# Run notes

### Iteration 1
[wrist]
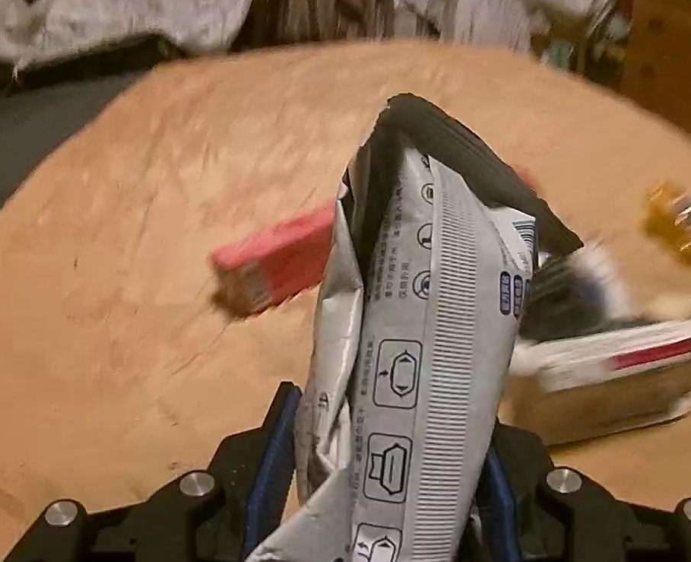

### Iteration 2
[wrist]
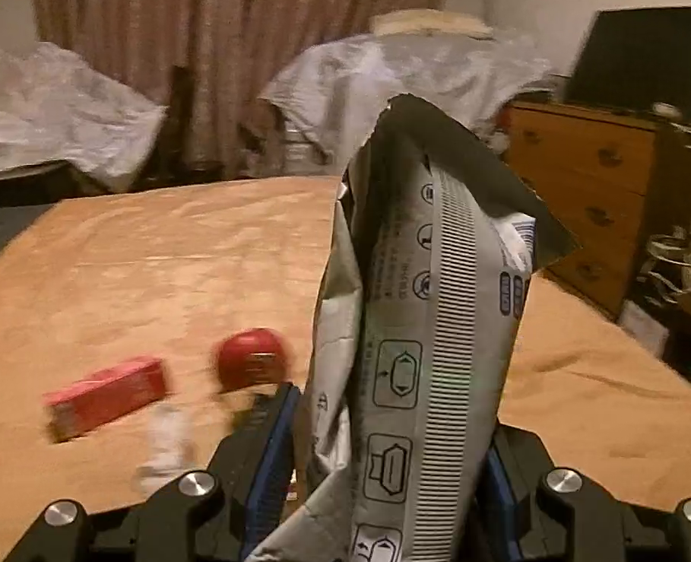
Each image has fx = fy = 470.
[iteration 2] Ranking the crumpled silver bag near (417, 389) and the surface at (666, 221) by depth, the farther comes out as the surface at (666, 221).
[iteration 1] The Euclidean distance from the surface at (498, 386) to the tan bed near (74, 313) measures 34.8 centimetres.
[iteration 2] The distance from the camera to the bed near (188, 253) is 86.7 centimetres.
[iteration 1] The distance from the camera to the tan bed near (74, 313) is 33.1 centimetres.
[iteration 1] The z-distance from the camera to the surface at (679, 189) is 46.5 centimetres.
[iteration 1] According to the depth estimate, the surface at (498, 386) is 8.8 centimetres from the camera.
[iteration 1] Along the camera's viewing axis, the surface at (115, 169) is 57.3 centimetres out.
